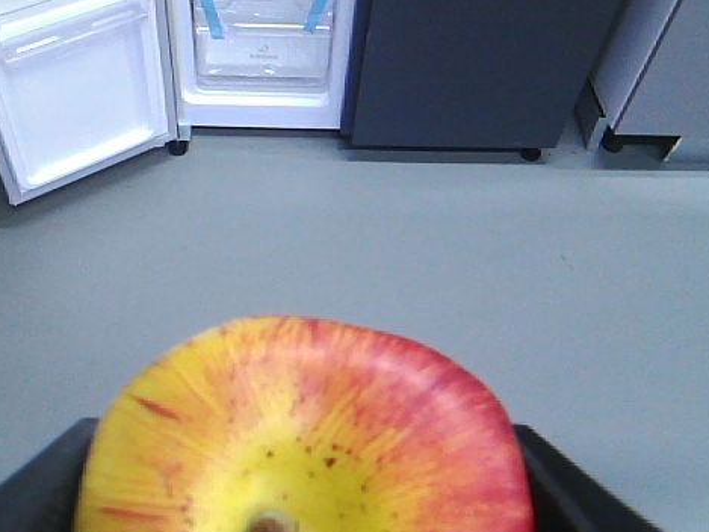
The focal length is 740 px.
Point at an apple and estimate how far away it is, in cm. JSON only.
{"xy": [303, 502], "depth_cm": 9.7}
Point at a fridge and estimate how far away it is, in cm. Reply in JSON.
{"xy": [94, 55], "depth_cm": 135.0}
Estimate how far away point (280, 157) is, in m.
1.673
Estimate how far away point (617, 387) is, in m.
1.361
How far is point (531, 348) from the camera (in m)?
1.402
